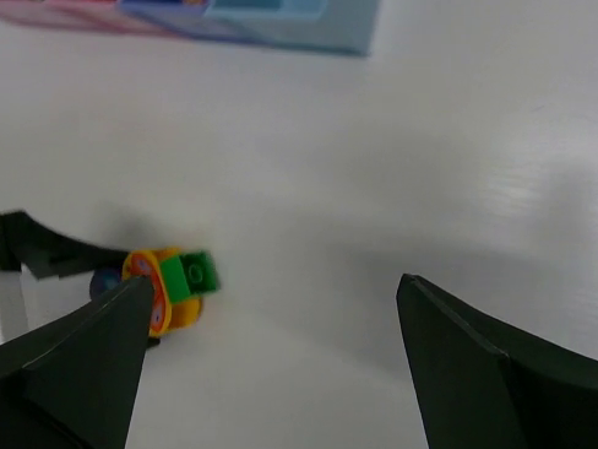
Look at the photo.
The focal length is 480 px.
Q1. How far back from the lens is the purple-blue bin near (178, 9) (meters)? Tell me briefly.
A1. The depth of the purple-blue bin near (178, 9) is 0.276 m.

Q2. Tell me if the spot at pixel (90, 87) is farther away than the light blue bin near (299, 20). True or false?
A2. True

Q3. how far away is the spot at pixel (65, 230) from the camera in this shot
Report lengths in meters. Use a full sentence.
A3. In this image, the depth of the spot at pixel (65, 230) is roughly 0.442 m.

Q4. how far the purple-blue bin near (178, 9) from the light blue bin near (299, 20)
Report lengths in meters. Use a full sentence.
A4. In the real scene, the purple-blue bin near (178, 9) and the light blue bin near (299, 20) are separated by 0.082 m, point to point.

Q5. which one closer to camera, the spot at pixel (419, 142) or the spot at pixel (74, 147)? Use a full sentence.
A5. The nearer to the camera, of the spot at pixel (419, 142) and the spot at pixel (74, 147), is the spot at pixel (419, 142).

